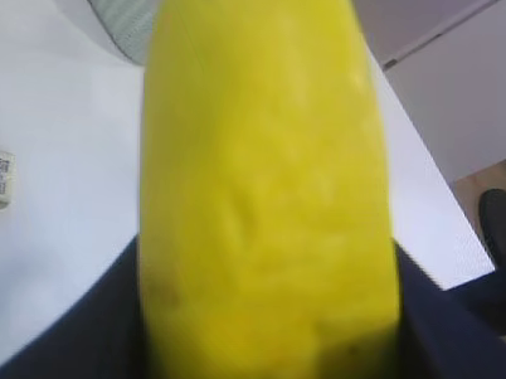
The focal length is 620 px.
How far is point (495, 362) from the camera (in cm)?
7.6
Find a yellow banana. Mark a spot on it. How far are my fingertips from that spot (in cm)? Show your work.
Where the fingertips would meet: pixel (265, 275), depth ≈ 12.0 cm
Yellow banana: pixel (268, 260), depth ≈ 7.8 cm
Ahead = object depth − fingertip depth = 7.8 − 12.0 = -4.2 cm
Right of the fingertips ≈ 0.0 cm
Down from the fingertips ≈ -1.3 cm
Total distance = √(ahead² + right² + down²) = √((-4.2)² + 0.0² + (-1.3)²) = 4.4 cm
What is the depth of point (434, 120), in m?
1.832
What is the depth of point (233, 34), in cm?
7.9
